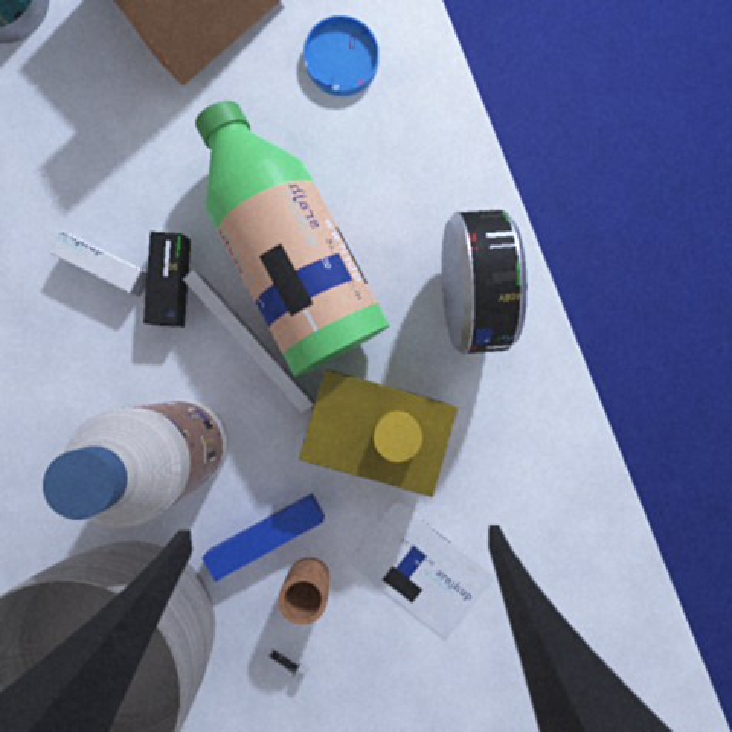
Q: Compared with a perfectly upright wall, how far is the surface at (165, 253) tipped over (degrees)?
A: 90°
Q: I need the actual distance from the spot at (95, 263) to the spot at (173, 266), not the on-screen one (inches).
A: 2 inches
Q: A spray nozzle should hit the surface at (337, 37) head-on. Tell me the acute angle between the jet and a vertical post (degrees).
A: 0°
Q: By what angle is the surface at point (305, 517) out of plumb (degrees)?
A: 90°
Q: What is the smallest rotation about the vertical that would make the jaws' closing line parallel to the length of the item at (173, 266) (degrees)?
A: 86°
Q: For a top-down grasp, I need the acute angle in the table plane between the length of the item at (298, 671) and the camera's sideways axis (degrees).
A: 35°
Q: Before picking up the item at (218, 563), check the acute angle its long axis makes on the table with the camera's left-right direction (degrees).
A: 28°
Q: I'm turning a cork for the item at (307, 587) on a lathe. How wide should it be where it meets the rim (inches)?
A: 1 inch
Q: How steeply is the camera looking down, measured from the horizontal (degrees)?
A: 89°
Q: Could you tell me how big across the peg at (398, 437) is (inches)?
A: 1 inch
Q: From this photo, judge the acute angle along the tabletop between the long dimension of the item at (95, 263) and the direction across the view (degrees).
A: 27°
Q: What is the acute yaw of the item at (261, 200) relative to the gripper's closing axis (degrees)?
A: 63°
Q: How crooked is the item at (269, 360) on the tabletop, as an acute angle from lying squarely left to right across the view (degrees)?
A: 49°
